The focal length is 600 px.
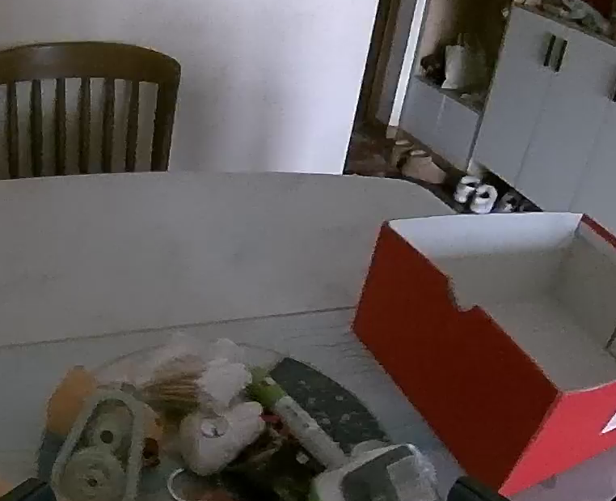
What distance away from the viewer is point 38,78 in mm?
1151

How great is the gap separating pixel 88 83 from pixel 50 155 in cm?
19.2

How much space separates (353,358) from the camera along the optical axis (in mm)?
501

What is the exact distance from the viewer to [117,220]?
2.047ft

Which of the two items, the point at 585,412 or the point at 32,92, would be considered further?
the point at 32,92

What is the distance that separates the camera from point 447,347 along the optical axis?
0.42 m

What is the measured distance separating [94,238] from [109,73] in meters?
0.76

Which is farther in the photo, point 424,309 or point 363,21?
point 363,21

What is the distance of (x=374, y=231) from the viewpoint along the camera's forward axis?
709mm

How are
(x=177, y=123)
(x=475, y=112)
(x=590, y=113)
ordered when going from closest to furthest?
1. (x=177, y=123)
2. (x=590, y=113)
3. (x=475, y=112)

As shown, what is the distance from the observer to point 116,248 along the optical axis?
579mm

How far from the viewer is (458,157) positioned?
270.3 cm

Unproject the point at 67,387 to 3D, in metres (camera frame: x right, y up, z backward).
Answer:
(-0.149, -0.082, -0.347)

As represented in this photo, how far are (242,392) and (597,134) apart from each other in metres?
2.07

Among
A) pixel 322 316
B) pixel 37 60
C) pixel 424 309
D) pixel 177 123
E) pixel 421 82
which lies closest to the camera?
pixel 424 309

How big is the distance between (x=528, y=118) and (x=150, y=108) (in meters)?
1.62

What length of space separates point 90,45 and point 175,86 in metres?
0.21

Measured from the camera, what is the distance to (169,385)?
0.39m

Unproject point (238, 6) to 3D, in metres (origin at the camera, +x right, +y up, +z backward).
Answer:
(-0.152, 0.579, -1.341)

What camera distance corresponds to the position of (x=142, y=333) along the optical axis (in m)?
0.48

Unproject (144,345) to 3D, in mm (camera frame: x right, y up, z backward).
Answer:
(-130, -74, -466)

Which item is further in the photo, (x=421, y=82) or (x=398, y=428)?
(x=421, y=82)

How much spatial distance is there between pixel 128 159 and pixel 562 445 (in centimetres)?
114.4
